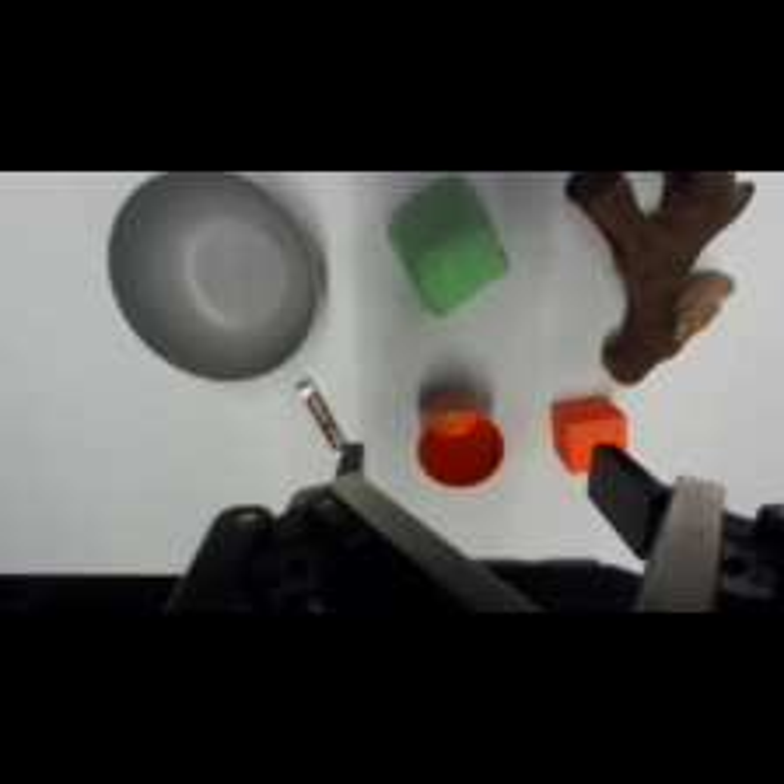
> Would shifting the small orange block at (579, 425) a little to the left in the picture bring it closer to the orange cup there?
Yes
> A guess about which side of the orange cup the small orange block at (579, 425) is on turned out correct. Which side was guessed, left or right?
Right
